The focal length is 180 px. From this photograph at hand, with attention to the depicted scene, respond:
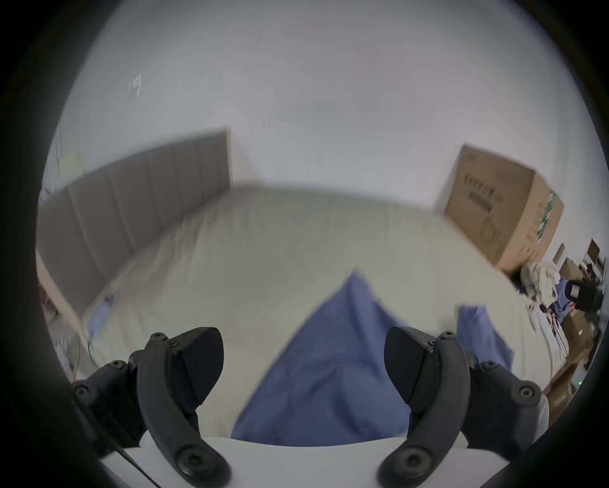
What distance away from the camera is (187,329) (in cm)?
31.5

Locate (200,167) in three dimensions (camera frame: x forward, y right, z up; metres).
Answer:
(0.783, -0.543, 0.402)

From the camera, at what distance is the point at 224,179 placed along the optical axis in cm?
103.9

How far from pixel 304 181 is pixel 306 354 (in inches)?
40.22

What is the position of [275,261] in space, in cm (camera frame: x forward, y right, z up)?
(52.5, -8.5, -5.0)

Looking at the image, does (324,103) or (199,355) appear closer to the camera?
(199,355)

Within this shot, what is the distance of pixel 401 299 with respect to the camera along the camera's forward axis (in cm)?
42.2

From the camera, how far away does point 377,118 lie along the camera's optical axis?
82.2 cm

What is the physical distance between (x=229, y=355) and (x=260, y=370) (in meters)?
0.068

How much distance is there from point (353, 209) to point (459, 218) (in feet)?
2.421

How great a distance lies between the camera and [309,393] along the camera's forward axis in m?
0.239

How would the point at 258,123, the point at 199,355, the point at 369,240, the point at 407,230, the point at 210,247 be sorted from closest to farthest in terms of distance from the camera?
the point at 199,355
the point at 210,247
the point at 369,240
the point at 407,230
the point at 258,123

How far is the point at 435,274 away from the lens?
0.503 meters

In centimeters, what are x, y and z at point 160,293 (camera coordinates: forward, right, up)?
(37.9, -39.6, -13.3)

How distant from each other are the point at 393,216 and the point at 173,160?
3.562 feet

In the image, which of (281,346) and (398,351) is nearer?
(398,351)

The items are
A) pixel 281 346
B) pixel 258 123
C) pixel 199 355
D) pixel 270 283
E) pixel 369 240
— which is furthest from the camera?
pixel 258 123

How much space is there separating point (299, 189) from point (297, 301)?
0.844 m

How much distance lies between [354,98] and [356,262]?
36.22 inches

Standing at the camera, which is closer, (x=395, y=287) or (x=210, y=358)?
(x=210, y=358)

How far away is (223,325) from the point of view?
340 millimetres

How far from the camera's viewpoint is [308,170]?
3.529ft

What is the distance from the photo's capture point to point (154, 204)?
1.776ft
